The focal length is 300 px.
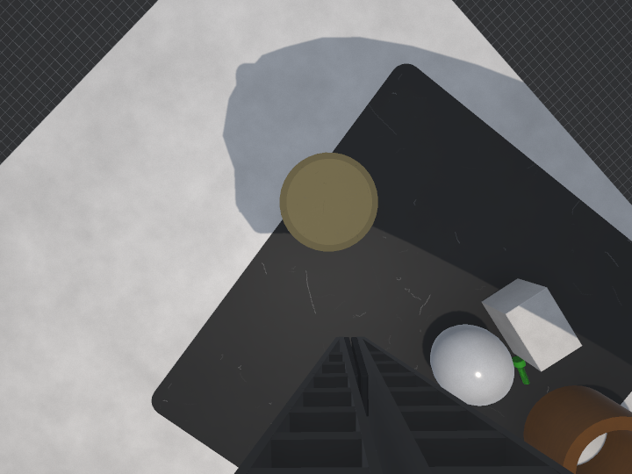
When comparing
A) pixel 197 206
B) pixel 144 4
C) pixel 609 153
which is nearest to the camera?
pixel 197 206

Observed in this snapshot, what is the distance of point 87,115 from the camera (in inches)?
11.15

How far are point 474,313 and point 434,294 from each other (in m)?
0.046

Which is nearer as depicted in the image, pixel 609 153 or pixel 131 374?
pixel 131 374

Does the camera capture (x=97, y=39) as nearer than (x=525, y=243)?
No

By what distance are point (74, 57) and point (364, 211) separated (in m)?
1.143

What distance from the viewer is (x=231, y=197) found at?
0.291 meters

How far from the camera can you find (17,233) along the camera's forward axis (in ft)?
0.951

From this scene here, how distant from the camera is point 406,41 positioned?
11.19 inches

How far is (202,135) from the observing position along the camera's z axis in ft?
0.940

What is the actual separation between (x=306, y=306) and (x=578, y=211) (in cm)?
28.3

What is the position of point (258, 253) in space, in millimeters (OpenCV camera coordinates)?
(-56, 16, 294)

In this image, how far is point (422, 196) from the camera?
29.4cm

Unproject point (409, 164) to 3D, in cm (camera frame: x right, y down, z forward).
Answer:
(9.0, -7.0, 29.1)

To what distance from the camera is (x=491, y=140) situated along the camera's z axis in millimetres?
291

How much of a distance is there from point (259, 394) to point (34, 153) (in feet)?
1.035

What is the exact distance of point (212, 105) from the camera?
28.5 cm

